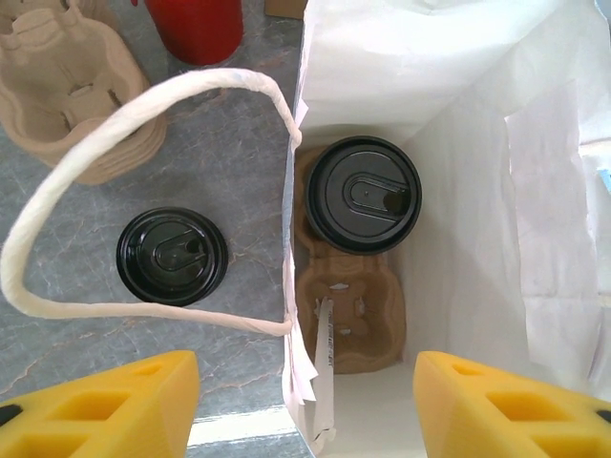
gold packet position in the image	Not in this picture.
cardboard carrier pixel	x=351, y=310
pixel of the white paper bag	x=458, y=96
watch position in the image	No watch in this image.
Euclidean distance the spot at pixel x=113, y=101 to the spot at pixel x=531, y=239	32.8 cm.
